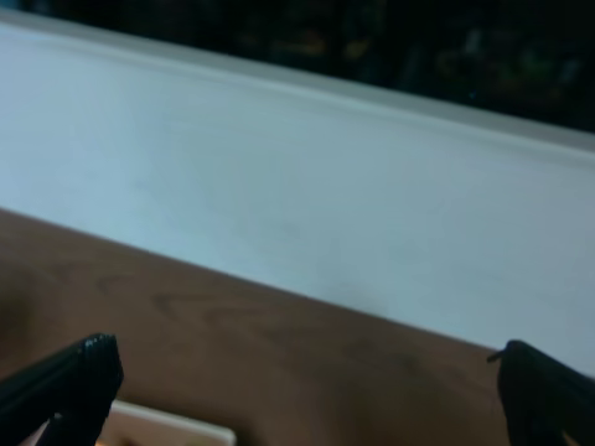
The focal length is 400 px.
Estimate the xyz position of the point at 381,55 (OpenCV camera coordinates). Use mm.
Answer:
(118, -236, 561)

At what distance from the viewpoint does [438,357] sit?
668 mm

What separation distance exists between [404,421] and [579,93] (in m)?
0.51

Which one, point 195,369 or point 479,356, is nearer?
point 195,369

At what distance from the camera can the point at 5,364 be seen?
56.4 centimetres

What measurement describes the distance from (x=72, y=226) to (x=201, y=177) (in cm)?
33.6

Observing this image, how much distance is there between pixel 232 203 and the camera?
0.67m

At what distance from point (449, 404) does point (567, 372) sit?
60.6 centimetres

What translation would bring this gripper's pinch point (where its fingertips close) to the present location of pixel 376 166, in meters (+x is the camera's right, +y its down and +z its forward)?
(0.110, -0.114, 0.471)

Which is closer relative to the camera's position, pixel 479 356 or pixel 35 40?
pixel 35 40

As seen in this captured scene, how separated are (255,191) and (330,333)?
270 mm

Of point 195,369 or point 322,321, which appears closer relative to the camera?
point 195,369

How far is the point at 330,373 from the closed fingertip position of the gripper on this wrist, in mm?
560

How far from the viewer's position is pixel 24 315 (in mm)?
634

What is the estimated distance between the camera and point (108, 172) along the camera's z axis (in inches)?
27.66

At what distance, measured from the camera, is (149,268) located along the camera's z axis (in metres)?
0.75

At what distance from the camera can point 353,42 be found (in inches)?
22.10

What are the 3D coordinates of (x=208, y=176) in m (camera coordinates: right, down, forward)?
(-0.142, -0.075, 0.649)

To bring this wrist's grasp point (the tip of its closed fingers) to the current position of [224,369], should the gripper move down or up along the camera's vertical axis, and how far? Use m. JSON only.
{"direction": "down", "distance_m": 0.185}

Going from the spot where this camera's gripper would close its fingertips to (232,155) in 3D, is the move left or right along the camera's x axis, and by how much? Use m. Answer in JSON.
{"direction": "left", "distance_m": 0.101}

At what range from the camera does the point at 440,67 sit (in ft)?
1.80

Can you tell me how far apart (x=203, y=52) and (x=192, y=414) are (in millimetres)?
518

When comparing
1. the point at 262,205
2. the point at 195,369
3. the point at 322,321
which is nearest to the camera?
the point at 195,369

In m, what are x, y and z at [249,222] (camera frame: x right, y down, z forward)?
(-0.080, -0.001, 0.678)

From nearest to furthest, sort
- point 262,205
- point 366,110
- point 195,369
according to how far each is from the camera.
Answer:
point 366,110 < point 195,369 < point 262,205

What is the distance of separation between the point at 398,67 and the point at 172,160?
0.37 m

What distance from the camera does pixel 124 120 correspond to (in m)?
0.64
